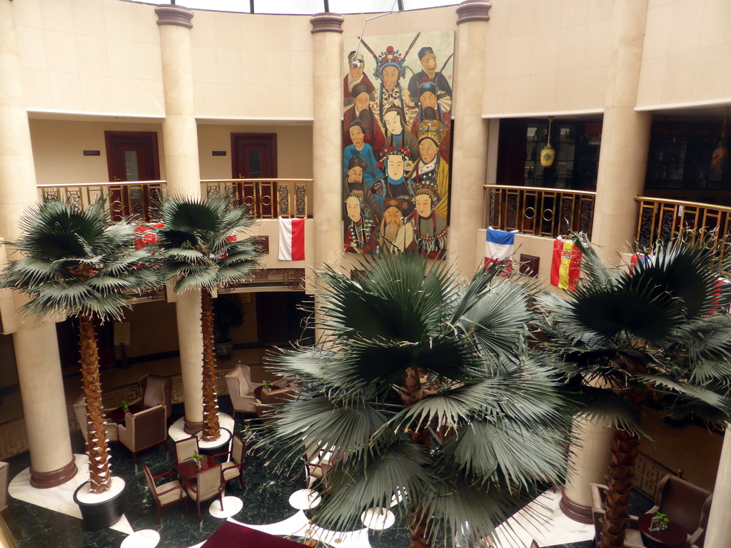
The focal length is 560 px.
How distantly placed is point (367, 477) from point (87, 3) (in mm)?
9931

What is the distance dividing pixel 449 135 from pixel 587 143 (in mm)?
4247

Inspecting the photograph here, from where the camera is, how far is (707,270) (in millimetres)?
4805

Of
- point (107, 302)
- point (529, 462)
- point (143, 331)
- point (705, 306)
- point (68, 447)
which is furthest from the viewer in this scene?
point (143, 331)

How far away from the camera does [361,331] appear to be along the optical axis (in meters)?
4.36

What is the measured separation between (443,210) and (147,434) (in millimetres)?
7639

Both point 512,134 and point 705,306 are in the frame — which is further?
point 512,134

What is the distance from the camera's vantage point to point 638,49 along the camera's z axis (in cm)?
823

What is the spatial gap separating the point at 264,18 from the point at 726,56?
8.47 meters

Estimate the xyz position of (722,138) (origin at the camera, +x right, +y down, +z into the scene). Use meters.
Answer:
(6.51, -2.48, 10.24)

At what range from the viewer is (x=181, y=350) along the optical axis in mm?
12297

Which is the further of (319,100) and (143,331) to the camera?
(143,331)

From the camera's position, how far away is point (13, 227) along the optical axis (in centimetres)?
938

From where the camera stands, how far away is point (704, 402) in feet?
16.1

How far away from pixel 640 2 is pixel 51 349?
11255mm

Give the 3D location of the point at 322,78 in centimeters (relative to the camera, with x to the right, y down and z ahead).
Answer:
(-91, -415, 1191)

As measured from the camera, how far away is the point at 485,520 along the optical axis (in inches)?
158

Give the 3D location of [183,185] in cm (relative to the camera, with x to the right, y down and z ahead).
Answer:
(-369, -181, 1142)

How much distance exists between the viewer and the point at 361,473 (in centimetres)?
436

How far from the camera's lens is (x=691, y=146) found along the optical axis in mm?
13062

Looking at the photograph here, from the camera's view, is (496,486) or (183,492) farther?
(183,492)

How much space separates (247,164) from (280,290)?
394 cm

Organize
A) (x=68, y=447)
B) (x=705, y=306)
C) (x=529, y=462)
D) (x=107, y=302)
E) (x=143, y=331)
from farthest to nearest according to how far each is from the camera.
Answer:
(x=143, y=331) > (x=68, y=447) > (x=107, y=302) > (x=705, y=306) > (x=529, y=462)
